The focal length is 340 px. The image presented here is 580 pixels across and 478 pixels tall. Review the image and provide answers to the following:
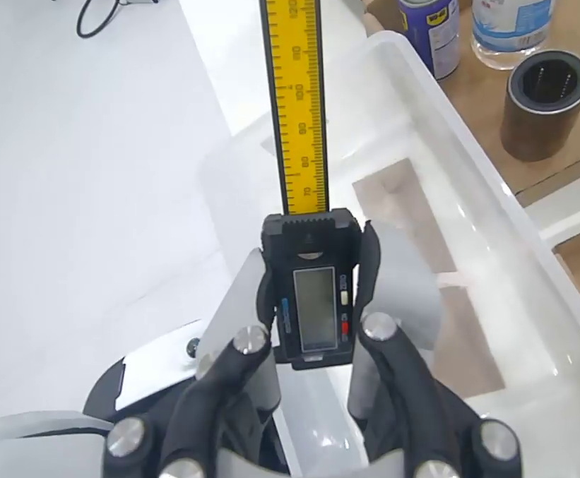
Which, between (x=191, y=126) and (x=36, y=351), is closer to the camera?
(x=191, y=126)

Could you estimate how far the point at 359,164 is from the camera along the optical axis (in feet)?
1.115

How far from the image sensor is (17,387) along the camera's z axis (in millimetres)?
1674

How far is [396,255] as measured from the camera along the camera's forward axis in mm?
103

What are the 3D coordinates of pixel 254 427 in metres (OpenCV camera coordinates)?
(-0.009, 0.048, 0.083)

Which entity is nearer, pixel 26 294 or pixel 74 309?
pixel 74 309

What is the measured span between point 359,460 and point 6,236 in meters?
2.454

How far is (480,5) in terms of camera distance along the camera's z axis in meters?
0.246

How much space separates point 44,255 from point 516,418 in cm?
212.7

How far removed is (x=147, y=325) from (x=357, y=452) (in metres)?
1.279

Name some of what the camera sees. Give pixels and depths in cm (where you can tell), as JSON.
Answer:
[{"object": "caliper", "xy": [296, 39], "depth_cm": 9.5}, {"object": "table", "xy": [75, 147], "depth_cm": 189.1}, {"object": "spray can", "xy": [427, 20], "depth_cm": 25.4}, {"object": "clear tray", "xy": [472, 147]}, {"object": "black sleeve", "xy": [543, 106], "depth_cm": 20.9}, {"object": "brown sheet", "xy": [408, 203], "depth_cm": 30.6}]

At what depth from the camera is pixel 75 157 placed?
6.153 ft

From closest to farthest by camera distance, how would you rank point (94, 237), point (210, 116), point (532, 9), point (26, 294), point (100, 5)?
point (532, 9), point (210, 116), point (94, 237), point (26, 294), point (100, 5)

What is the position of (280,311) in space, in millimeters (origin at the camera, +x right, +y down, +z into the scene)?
(-3, 26, 123)

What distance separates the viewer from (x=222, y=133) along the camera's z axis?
1448 millimetres

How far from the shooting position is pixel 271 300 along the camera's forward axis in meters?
0.112

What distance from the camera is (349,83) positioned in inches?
10.45

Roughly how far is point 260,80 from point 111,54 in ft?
6.520
